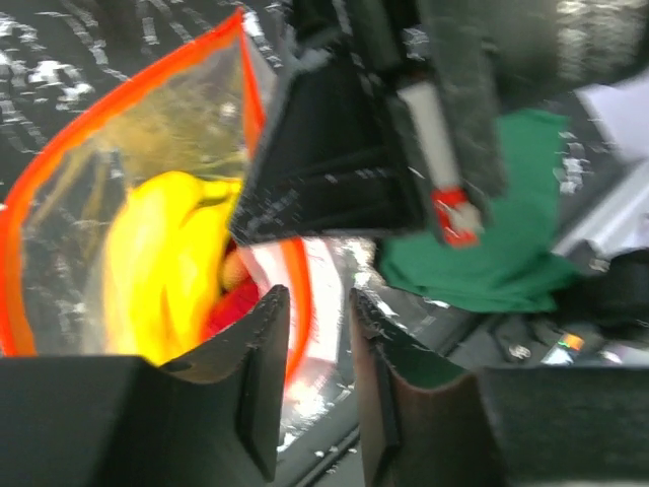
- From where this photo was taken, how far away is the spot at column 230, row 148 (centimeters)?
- approx. 37.4 cm
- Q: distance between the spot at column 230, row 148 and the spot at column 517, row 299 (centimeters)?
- approx. 33.6 cm
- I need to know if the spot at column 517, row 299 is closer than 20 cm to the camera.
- no
